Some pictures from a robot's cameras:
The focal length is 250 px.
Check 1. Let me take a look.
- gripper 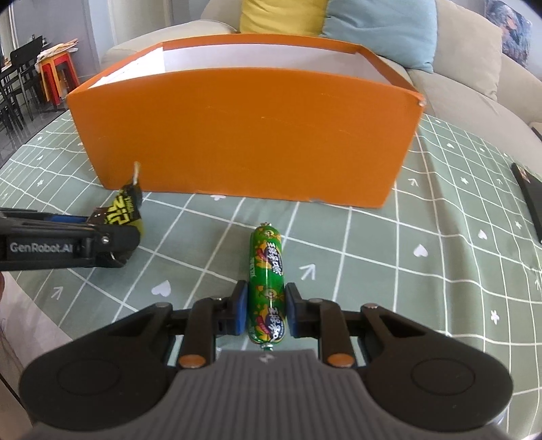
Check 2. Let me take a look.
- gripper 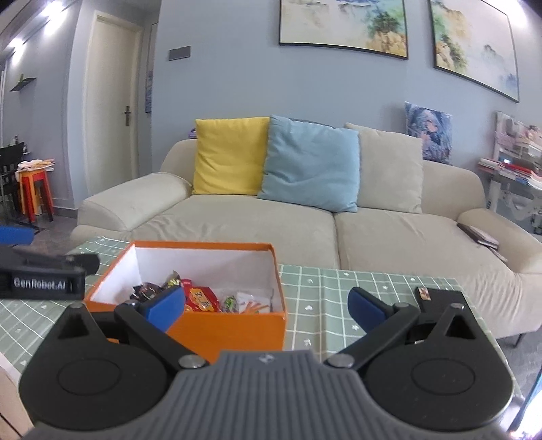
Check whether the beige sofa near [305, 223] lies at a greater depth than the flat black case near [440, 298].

Yes.

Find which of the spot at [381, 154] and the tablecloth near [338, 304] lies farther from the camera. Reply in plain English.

Of the spot at [381, 154] and the tablecloth near [338, 304], the more distant from the viewpoint is the spot at [381, 154].

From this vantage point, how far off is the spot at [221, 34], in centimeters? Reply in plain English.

Along the camera's viewing axis, the spot at [221, 34] is 124.1 cm out.

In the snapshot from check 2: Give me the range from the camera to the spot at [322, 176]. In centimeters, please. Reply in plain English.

The spot at [322, 176] appears at a camera distance of 104.8 cm.

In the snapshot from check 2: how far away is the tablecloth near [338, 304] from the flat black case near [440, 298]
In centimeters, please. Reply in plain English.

The real-world distance between the flat black case near [440, 298] and the tablecloth near [338, 304] is approximately 25.7 cm.

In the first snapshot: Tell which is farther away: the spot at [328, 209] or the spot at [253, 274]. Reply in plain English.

When the spot at [328, 209] and the spot at [253, 274] are compared by camera distance, the farther is the spot at [328, 209].

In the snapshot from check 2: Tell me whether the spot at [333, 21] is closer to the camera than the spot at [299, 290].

No.

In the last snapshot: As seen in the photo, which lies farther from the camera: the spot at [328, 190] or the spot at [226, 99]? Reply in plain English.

Between the spot at [328, 190] and the spot at [226, 99], the greater distance from the camera belongs to the spot at [226, 99].

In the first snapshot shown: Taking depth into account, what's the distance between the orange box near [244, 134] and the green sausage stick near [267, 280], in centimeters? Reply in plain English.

The vector from the orange box near [244, 134] to the green sausage stick near [267, 280] has a length of 10.7 cm.

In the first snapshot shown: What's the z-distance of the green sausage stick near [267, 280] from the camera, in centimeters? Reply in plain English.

The scene depth at the green sausage stick near [267, 280] is 12.6 cm.

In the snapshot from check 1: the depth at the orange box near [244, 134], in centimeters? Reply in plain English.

The z-distance from the camera to the orange box near [244, 134] is 17.4 cm.

